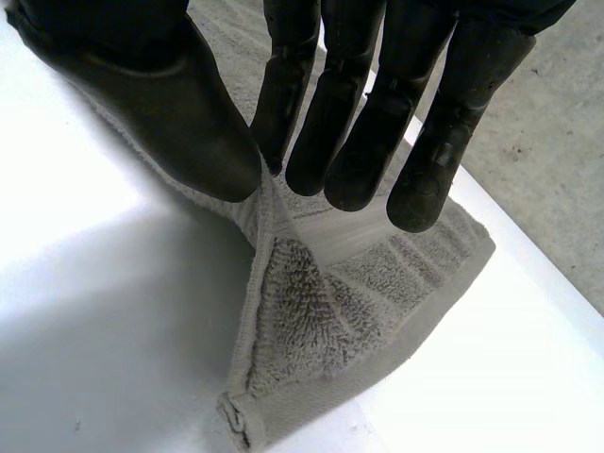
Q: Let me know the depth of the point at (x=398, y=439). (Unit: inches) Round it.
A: Approx. 7in.
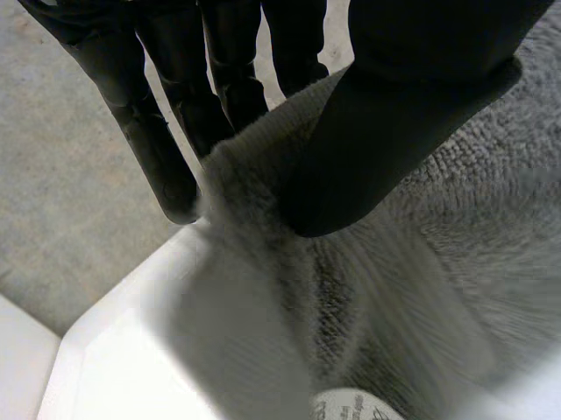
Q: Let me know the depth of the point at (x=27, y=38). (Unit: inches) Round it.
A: Approx. 21in.
